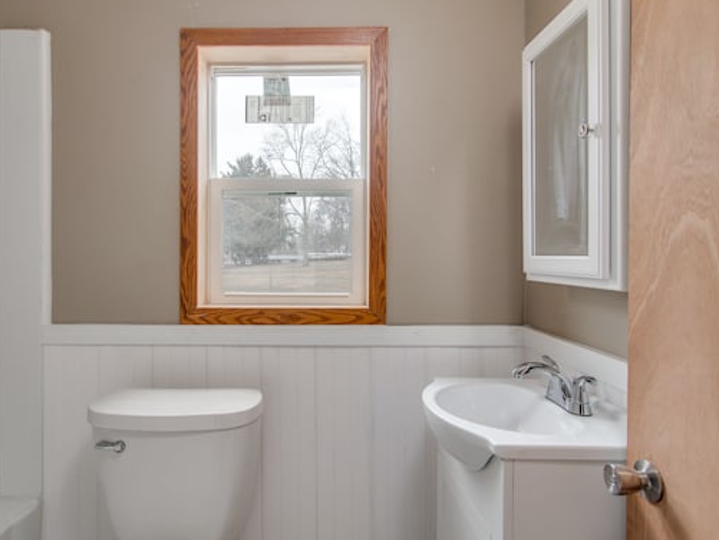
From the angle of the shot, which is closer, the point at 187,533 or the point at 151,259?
the point at 187,533

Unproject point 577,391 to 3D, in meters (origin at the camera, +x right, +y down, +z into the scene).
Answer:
(0.47, 0.26, 1.15)

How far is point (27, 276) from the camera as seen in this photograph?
152 cm

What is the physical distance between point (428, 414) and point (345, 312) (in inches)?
21.3

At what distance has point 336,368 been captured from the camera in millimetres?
1602

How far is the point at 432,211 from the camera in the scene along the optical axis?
161 cm

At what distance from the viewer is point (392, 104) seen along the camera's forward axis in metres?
1.59

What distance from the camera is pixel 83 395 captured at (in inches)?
61.2

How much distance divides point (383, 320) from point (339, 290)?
21 centimetres

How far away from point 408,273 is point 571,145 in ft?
1.99

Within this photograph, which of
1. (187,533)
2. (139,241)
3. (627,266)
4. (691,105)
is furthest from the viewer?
(139,241)

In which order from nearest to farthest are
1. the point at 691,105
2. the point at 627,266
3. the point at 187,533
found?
the point at 691,105, the point at 627,266, the point at 187,533

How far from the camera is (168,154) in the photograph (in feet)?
5.13

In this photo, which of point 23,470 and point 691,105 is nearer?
point 691,105

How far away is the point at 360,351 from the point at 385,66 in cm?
89

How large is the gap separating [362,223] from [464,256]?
0.35m

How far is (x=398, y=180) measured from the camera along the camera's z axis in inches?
63.0

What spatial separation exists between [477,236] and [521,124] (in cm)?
37

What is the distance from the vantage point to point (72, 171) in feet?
5.09

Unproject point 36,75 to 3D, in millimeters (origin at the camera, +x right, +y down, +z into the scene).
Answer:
(-1001, -603, 1505)

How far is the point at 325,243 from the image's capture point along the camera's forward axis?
1727 mm

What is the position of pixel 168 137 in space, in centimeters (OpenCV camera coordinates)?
(-60, -42, 156)
